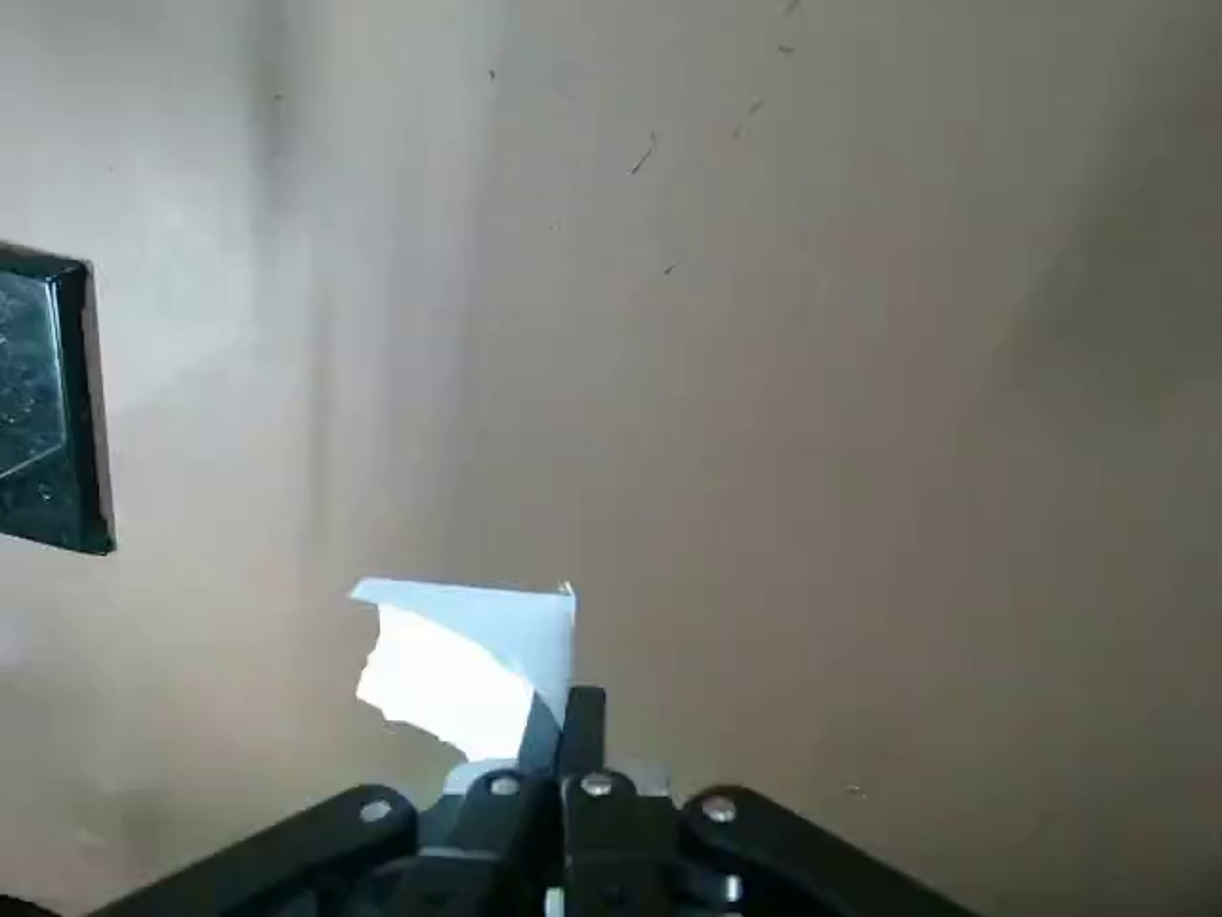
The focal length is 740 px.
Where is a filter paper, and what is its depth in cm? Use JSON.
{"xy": [470, 660], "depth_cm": 17.6}
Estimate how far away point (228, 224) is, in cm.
41.3
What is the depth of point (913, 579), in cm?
46.7
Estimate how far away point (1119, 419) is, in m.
0.409
